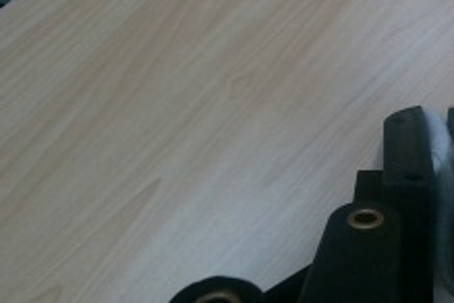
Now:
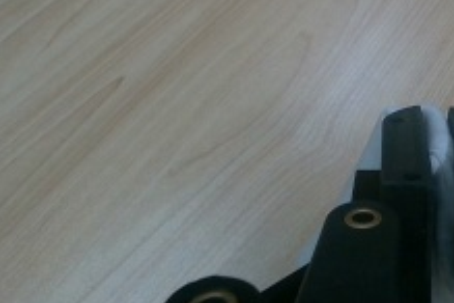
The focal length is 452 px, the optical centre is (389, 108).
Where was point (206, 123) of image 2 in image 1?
[402, 8]
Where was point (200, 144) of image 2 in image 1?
[400, 22]
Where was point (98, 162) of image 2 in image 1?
[334, 32]
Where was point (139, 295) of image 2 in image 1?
[376, 111]
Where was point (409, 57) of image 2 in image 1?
out of view
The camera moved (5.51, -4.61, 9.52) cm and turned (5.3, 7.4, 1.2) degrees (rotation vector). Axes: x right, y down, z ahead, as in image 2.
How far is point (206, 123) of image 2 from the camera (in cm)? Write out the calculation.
Match in image 1: (402, 8)
Lens distortion: small
Corrected for the turn = (402, 8) rotated by (-5.3, -7.4, -1.2) degrees = (342, 51)
Shift in x = 342 − 206 = 136 px
Pixels from centre = 342 − 389 = -47 px
Depth = (focal length × move right − pixels from centre × move ahead) ÷ shift = (452 × 5.51 − (-47) × 9.52) ÷ 136 = (2490.52 − (-447.44)) ÷ 136 = 2937.96 ÷ 136 = 21.6 cm
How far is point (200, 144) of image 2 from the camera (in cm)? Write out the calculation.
Match in image 1: (400, 22)
Lens distortion: small
Corrected for the turn = (400, 22) rotated by (-5.3, -7.4, -1.2) degrees = (340, 65)
Shift in x = 340 − 200 = 140 px
Pixels from centre = 340 − 389 = -49 px
Depth = (focal length × move right − pixels from centre × move ahead) ÷ shift = (452 × 5.51 − (-49) × 9.52) ÷ 140 = (2490.52 − (-466.48)) ÷ 140 = 2957 ÷ 140 = 21.1 cm
